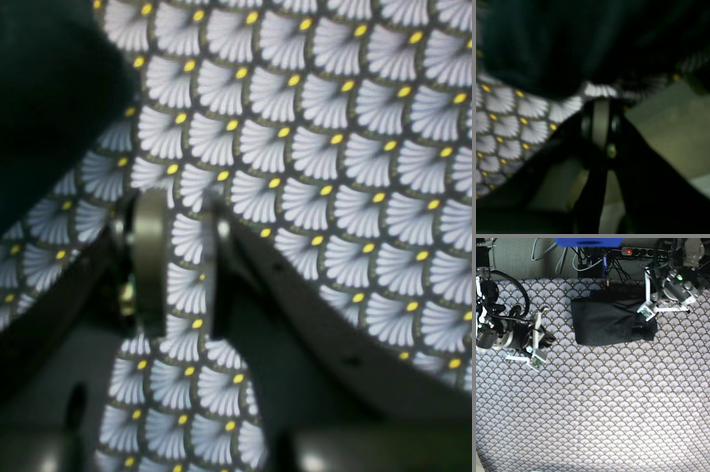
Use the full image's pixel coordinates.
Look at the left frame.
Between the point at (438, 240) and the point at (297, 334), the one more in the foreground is the point at (297, 334).
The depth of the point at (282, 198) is 20.2 cm.
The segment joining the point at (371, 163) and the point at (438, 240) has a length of 5.6 cm.
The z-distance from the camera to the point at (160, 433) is 20.4 cm.
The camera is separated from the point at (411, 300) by 21.4 cm.
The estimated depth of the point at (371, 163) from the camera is 20.6 cm.
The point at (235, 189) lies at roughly 19.9 cm from the camera.
